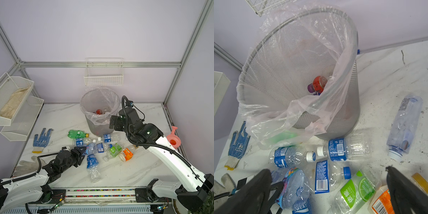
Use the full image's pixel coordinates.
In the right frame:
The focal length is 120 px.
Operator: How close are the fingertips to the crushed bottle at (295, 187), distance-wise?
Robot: 28.6 centimetres.
